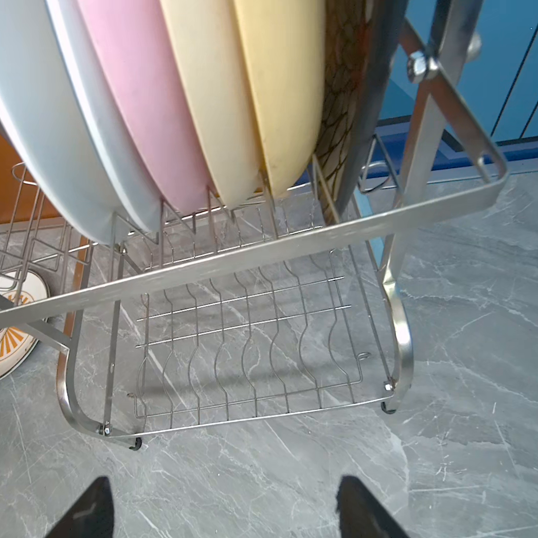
Operator: Is the pink plate at (125, 24) supposed to come closer to the camera or go farther from the camera to get to the dish rack at (197, 279)?
Robot: farther
Operator: To get the pink plate at (125, 24) to the horizontal middle of the wrist-camera image, which way does it need to be moved sideways?
Robot: right
Operator: If the robot picked up the pink plate at (125, 24) and carried it over to the dish rack at (197, 279), would it move up or down in the image?
Robot: down
